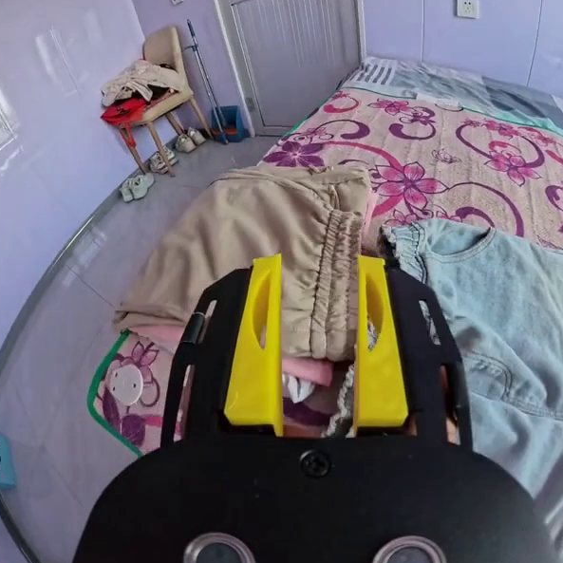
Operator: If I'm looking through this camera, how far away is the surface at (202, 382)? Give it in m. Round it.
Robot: 0.07
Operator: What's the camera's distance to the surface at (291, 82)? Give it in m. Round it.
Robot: 1.35
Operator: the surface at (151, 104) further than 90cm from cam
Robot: yes
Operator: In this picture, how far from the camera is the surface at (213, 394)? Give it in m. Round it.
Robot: 0.07
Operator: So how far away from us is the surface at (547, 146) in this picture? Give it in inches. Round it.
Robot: 17
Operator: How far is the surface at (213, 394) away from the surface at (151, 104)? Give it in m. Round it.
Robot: 1.90
